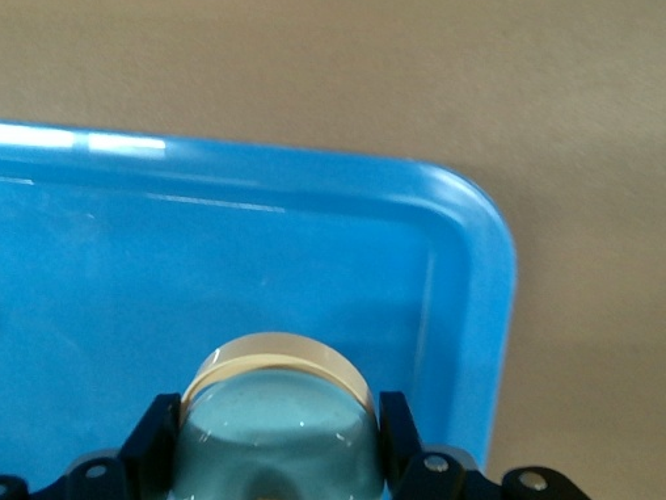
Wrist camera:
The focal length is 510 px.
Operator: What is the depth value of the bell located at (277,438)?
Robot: About 4.7 inches.
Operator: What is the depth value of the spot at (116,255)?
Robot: About 8.2 inches.
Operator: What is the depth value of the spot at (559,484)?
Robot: About 4.2 inches.
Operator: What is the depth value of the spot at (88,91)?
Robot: About 7.8 inches.
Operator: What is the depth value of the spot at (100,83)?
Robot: About 7.8 inches.
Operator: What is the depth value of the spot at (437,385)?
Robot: About 7.5 inches.
